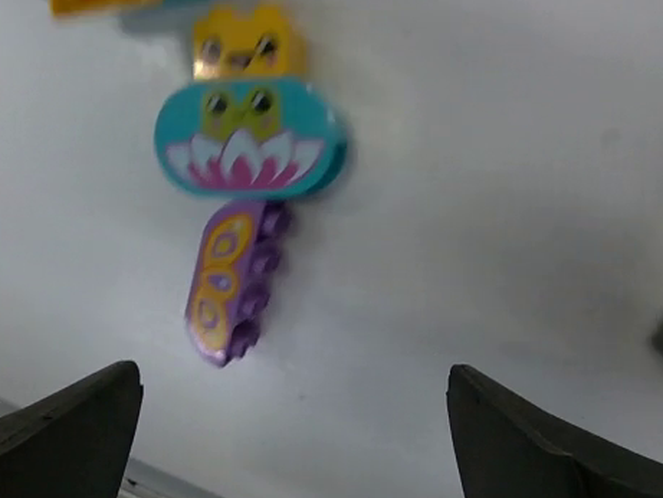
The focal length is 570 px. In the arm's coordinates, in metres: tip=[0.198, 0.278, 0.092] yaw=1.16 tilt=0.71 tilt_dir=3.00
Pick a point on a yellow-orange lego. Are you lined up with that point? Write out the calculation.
Yellow-orange lego: pixel (258, 43)
Going straight down, the gripper lands at: (344, 315)
Gap right in the image ≈ -0.023 m
Gap up in the image ≈ 0.095 m
Image right, in the arm's axes = (cos(yaw), sin(yaw)) = (cos(1.16), sin(1.16)) = (0.399, 0.917)
Image up, in the arm's axes = (-sin(yaw), cos(yaw)) = (-0.917, 0.399)
Move = gap right × image right + gap up × image up = -0.023 × (0.399, 0.917) + 0.095 × (-0.917, 0.399) = (-0.096, 0.017) m
New position = tip + move = (0.198, 0.278) + (-0.096, 0.017) = (0.102, 0.295) m
Distance to move = √((-0.096)² + 0.017²) = 0.097 m
Lined up (within 0.02 m)? 0.097 ≥ 0.02, so no
